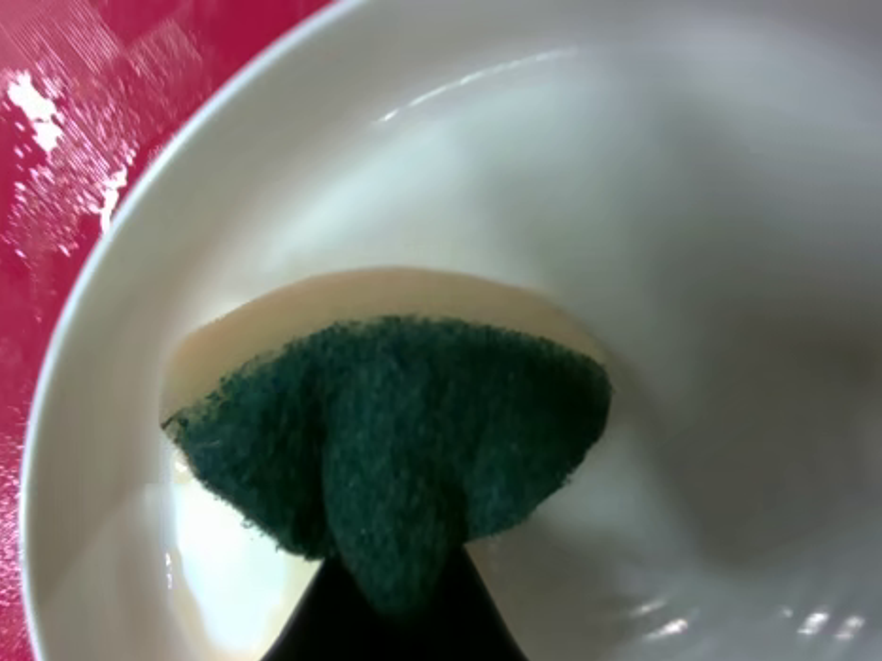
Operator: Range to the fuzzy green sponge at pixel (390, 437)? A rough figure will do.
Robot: 0.08m.
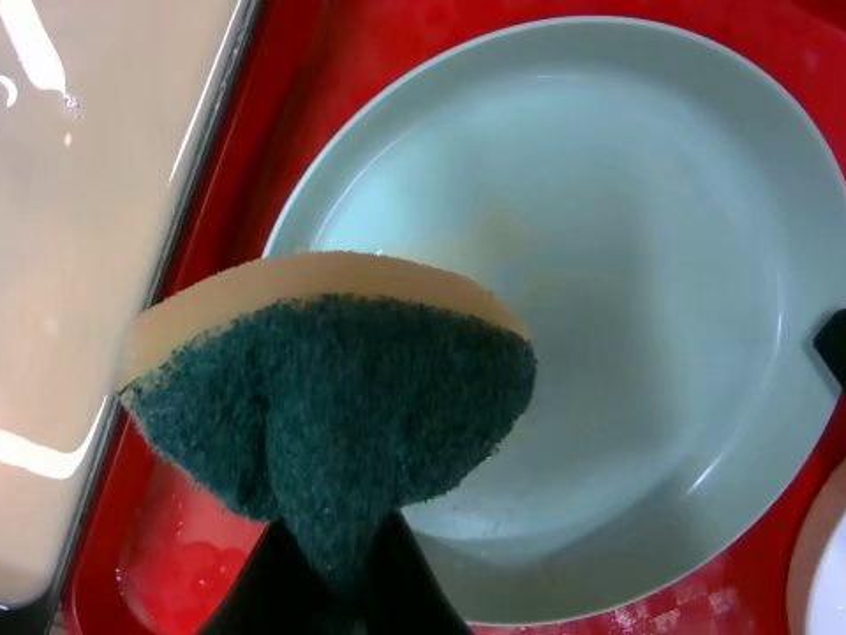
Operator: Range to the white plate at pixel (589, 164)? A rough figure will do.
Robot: 0.17m.
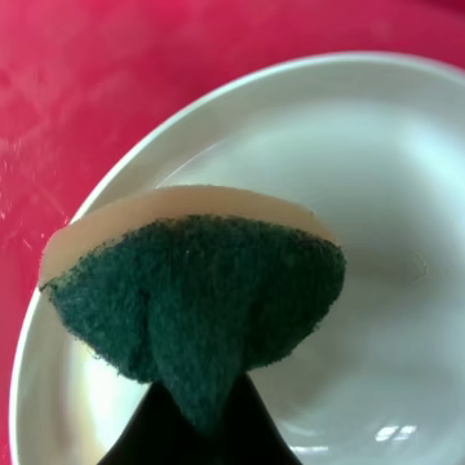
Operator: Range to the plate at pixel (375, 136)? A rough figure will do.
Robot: 0.13m.
